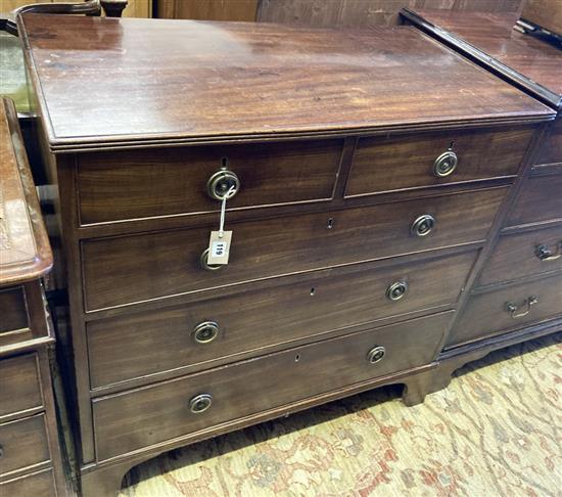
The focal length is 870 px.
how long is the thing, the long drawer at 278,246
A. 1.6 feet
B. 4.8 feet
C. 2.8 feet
C
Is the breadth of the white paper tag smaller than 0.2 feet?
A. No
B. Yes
B
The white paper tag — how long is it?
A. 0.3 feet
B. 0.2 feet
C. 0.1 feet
B
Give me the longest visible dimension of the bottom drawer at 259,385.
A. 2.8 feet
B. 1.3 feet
A
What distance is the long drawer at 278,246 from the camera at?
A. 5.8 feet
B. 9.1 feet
A
